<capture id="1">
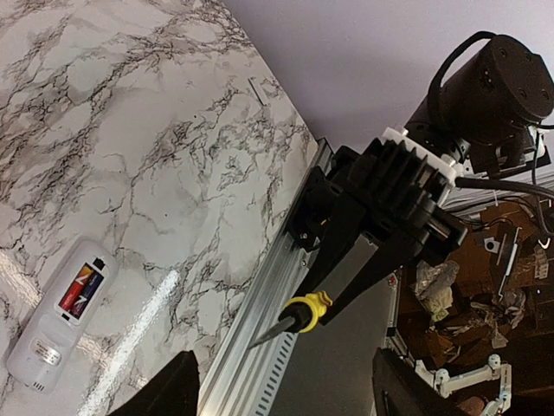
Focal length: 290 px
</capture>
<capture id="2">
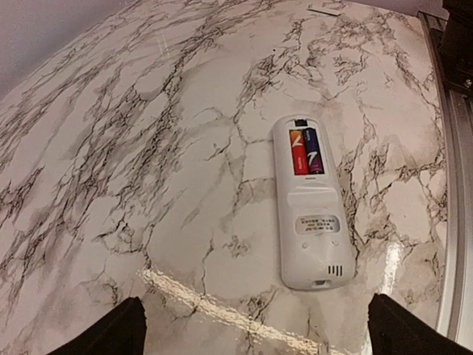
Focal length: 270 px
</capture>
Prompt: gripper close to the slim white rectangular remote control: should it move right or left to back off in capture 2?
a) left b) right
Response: a) left

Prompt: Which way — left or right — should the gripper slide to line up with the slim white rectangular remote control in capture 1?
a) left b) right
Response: a) left

